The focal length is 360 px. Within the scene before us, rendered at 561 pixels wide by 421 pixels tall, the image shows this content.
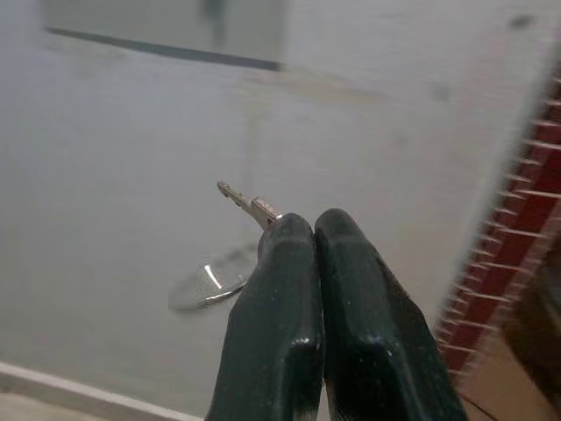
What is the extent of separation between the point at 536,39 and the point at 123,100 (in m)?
0.461

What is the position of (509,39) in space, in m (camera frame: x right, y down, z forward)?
(0.222, -0.164, 0.348)

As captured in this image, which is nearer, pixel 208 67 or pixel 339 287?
pixel 339 287

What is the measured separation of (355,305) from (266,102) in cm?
38.7

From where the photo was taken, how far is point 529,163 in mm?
386

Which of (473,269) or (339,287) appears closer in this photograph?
(339,287)

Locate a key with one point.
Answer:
(250, 206)

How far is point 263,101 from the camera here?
0.420 metres

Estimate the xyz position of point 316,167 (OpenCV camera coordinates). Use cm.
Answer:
(4.4, -4.9, 44.7)

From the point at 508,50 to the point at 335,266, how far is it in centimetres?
39.2

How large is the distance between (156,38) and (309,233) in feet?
1.337

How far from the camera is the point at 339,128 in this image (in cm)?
42.0

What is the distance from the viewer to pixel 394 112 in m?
0.401

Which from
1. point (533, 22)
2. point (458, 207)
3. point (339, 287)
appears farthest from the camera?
point (458, 207)

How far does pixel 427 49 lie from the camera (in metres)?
0.366

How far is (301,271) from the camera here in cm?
6.8

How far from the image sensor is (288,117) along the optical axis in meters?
0.424

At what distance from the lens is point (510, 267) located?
0.427m
